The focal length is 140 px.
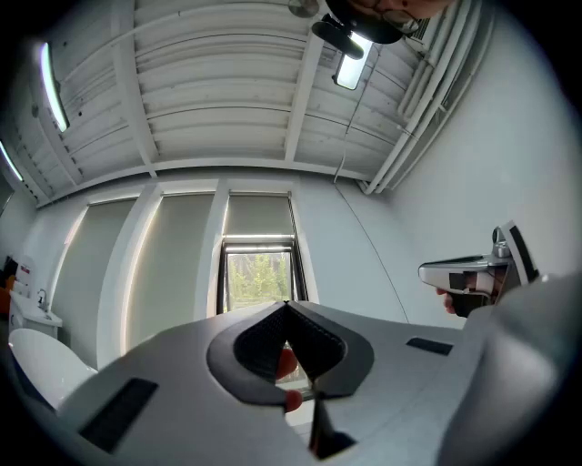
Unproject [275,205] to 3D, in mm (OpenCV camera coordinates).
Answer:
(-151, -334, 1581)

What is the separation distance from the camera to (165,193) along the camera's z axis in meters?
1.328

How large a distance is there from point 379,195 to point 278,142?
1.665 m

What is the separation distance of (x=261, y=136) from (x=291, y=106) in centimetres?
45.7

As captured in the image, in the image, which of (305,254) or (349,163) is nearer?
(305,254)

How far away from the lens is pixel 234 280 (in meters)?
1.287

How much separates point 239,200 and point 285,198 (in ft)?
1.797

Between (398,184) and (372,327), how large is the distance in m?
2.320

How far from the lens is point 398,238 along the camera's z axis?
141.2 centimetres

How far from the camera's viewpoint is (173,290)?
882mm

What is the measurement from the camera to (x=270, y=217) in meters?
1.468

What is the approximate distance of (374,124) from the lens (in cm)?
124.1

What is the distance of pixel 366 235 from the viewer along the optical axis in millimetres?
1328

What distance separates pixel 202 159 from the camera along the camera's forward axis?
1242 millimetres

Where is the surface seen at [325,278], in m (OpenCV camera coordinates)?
(0.272, 0.334, 0.986)

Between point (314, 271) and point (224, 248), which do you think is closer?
point (314, 271)

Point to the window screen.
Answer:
(259, 217)

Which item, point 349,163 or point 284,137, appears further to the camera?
point 349,163
